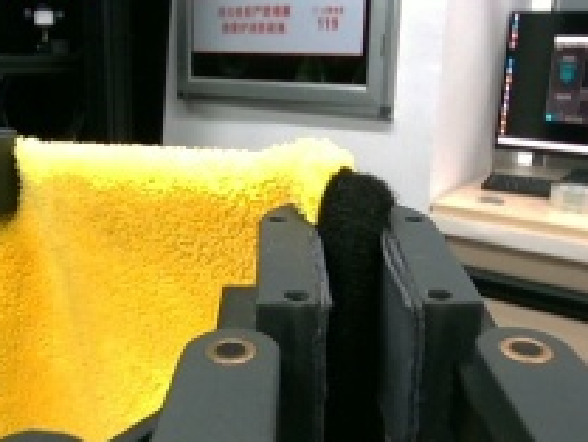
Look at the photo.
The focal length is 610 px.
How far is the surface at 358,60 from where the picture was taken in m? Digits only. 1.36
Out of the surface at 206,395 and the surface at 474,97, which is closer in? surface at 206,395
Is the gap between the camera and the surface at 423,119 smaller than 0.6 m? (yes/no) No.
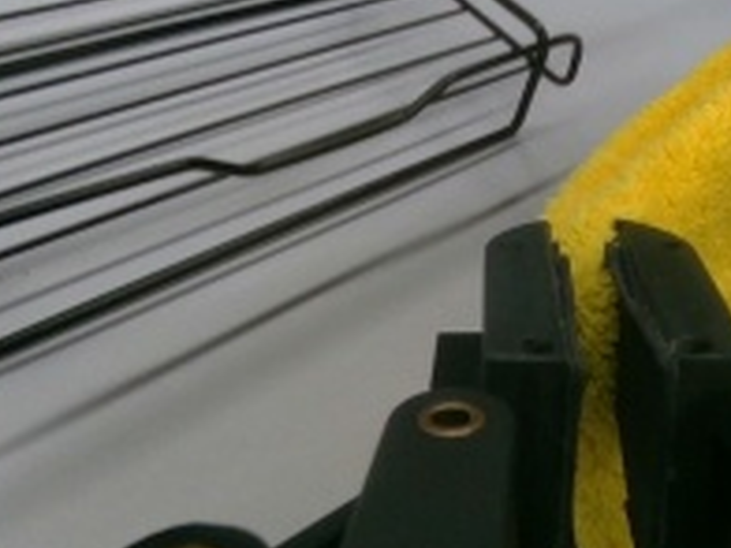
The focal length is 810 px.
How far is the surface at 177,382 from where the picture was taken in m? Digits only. 0.22
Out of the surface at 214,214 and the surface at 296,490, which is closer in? surface at 296,490
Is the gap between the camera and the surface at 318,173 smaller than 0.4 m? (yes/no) Yes.
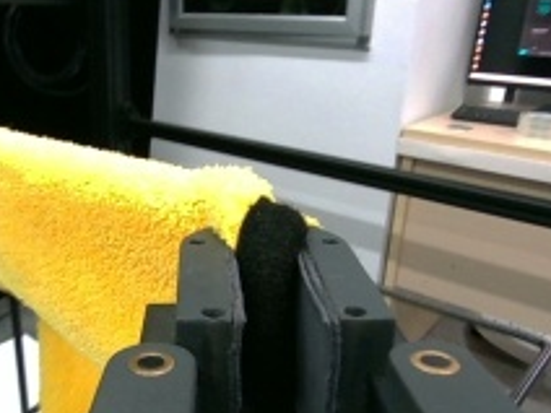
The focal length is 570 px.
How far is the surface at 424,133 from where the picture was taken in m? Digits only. 1.39
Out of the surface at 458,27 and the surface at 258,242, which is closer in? surface at 258,242
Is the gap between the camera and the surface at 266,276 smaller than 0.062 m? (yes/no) No.
